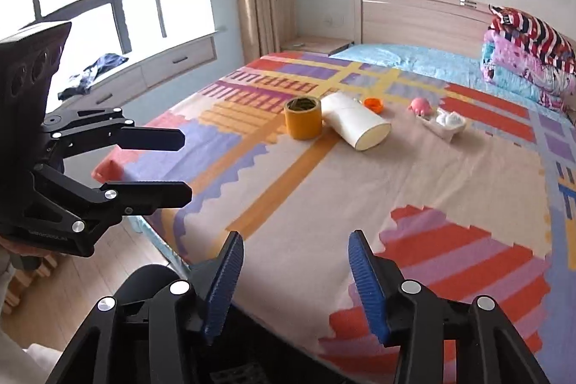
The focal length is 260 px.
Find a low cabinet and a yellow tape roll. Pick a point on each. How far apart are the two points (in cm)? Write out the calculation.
Low cabinet: at (166, 65), depth ≈ 135.0 cm
Yellow tape roll: at (303, 118), depth ≈ 31.0 cm
Gap in the image plane ≈ 103.6 cm
Depth gap = 135.0 - 31.0 = 104.0 cm
Total distance = sqrt(gap in the image plane^2 + depth gap^2) = sqrt(103.6^2 + 104.0^2) = 146.8 cm
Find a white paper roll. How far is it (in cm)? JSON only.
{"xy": [356, 124], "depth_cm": 29.7}
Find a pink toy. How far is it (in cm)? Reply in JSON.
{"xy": [420, 106], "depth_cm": 34.3}
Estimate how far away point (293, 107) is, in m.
0.332
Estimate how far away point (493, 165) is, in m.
0.262
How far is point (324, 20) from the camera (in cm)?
199.4
